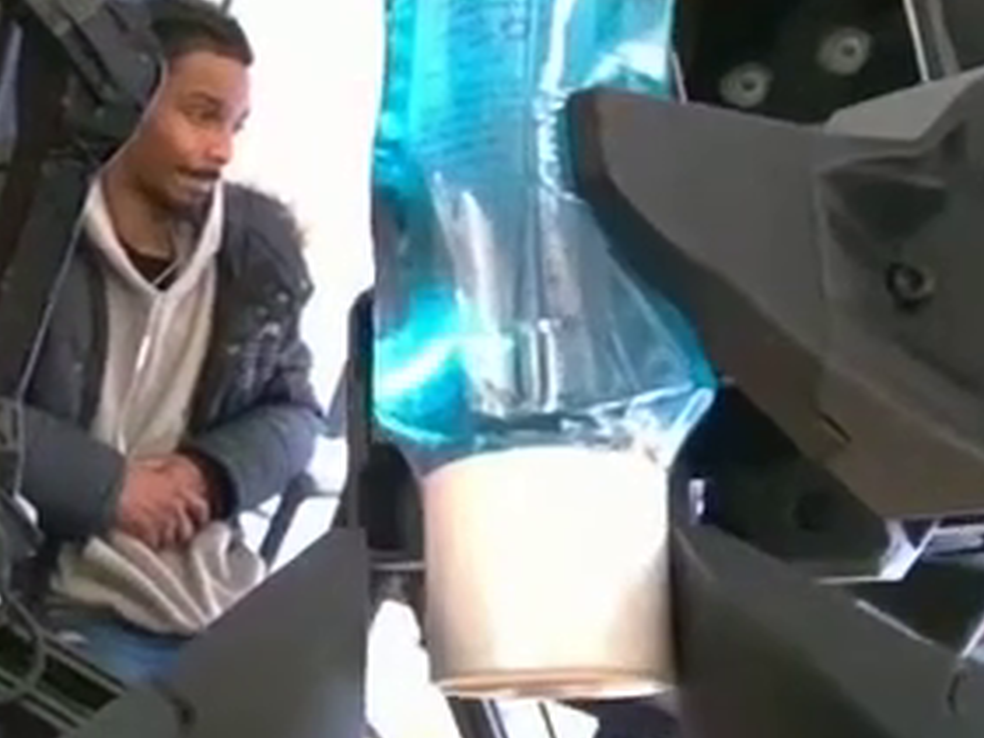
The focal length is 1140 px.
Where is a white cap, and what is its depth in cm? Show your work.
Position in the image: (548, 515)
Endpoints: (544, 448), (550, 697)
Apparent size = sqrt((550 - 544)^2 + (697 - 448)^2) = 249 px
Real size ≈ 2.1 cm
Depth = focal length * real size / apparent size = 1140 * 2.1 / 249 = 9.6 cm
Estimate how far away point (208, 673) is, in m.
0.074
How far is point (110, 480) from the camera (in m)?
1.293
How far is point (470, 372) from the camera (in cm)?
10.3
